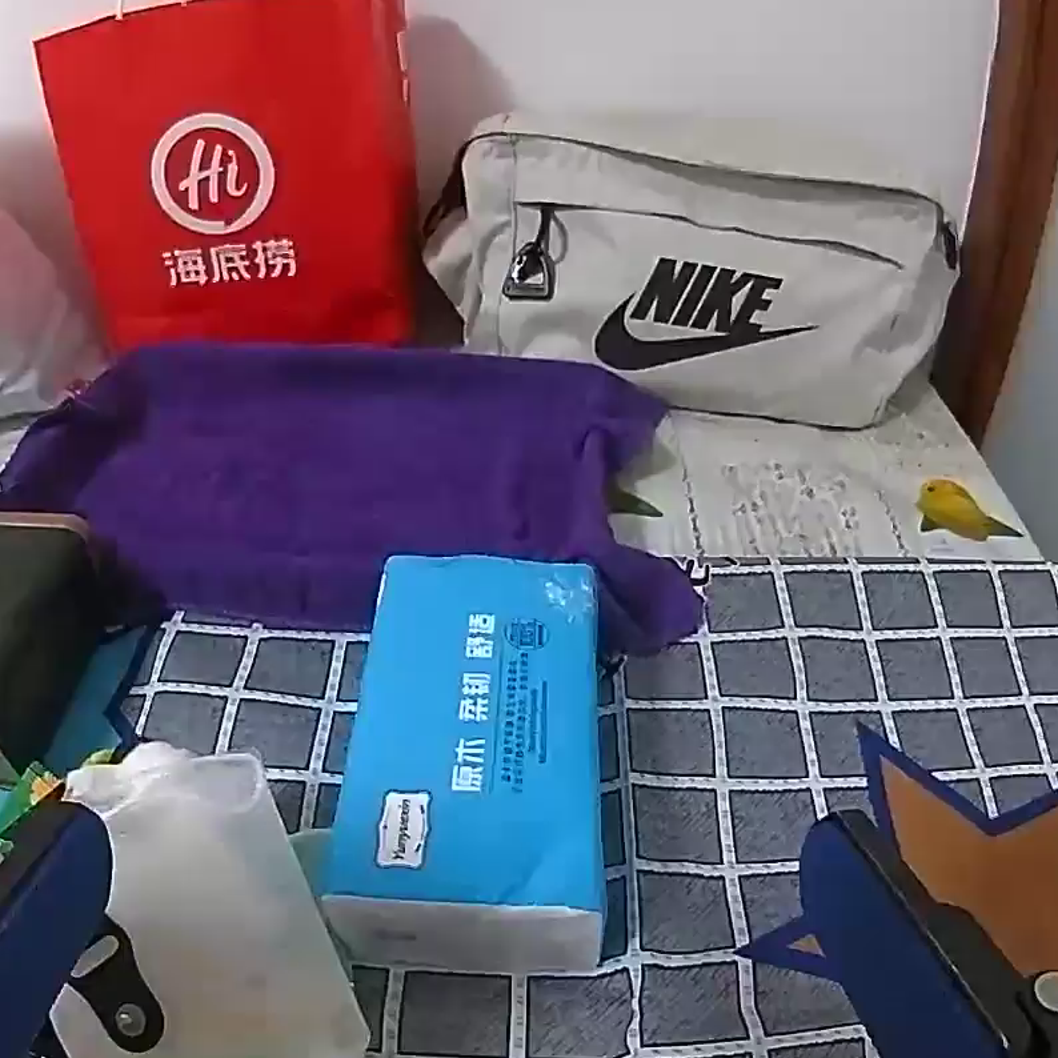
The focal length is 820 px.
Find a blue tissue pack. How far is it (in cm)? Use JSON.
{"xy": [463, 857], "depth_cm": 24.3}
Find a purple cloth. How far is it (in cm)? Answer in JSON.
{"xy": [255, 479], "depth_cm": 47.6}
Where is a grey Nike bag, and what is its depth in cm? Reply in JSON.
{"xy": [714, 261], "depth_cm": 46.7}
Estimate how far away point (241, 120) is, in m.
0.444
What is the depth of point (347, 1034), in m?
0.207
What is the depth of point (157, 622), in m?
0.395
